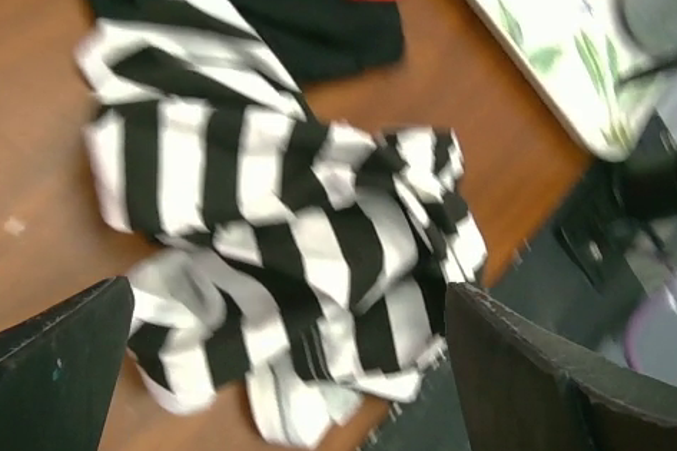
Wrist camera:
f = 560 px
| lateral gap from the gripper to the thin-striped garment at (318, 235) | Right 0.009 meters |
| the thin-striped garment approach depth from the jaw tips | 0.082 meters |
